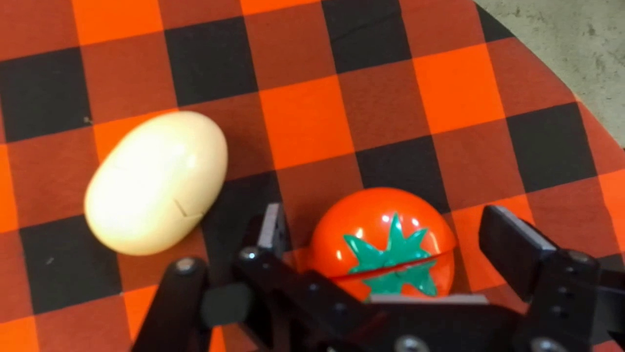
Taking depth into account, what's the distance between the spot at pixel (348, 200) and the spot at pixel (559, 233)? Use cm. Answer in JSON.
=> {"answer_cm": 11.8}
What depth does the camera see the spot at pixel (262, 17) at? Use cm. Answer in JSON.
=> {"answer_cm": 18.6}
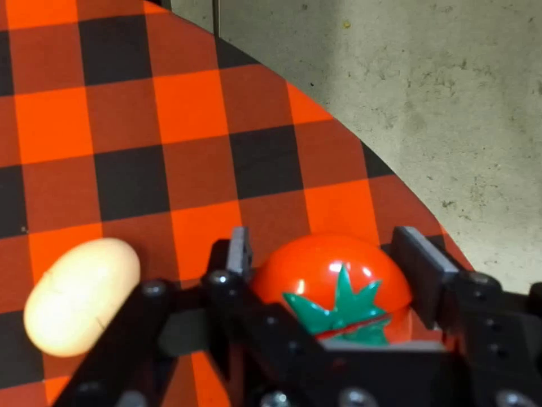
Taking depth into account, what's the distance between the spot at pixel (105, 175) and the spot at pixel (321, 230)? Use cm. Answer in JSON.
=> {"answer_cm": 13.4}
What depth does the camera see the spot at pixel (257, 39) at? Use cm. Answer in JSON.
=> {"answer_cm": 101.4}
